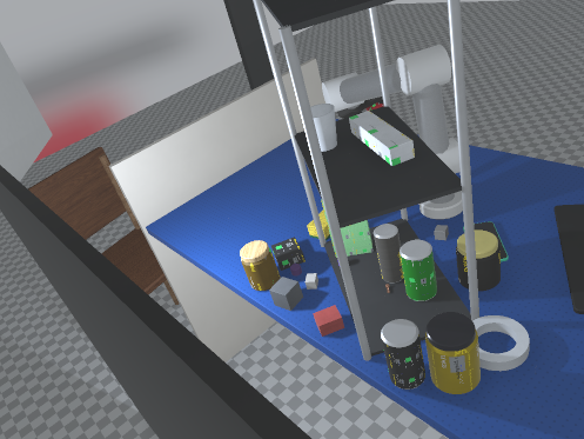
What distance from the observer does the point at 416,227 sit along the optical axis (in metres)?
1.32

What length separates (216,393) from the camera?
0.34m

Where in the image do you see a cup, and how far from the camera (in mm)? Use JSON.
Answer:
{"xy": [324, 125], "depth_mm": 1034}

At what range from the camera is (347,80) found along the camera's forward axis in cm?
140.9

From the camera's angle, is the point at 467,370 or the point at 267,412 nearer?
the point at 267,412

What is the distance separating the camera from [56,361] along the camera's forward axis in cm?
236.9

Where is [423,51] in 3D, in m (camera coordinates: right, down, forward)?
(0.299, -0.380, 1.171)

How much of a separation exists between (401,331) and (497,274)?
308 millimetres

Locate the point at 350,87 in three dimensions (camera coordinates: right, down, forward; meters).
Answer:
(0.158, -0.352, 1.382)

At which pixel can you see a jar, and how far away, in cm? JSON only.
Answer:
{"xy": [260, 265], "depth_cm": 121.5}

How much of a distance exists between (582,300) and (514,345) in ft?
0.55

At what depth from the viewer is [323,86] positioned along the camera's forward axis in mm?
1461

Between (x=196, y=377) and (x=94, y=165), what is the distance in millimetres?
1862

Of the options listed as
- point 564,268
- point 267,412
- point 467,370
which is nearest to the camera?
point 267,412

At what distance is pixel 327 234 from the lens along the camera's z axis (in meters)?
1.37

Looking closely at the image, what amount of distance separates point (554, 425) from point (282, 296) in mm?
589

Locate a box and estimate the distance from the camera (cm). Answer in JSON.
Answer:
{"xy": [288, 253], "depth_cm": 131.9}

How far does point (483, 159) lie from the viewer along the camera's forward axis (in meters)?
1.51

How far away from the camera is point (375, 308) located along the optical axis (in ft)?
3.62
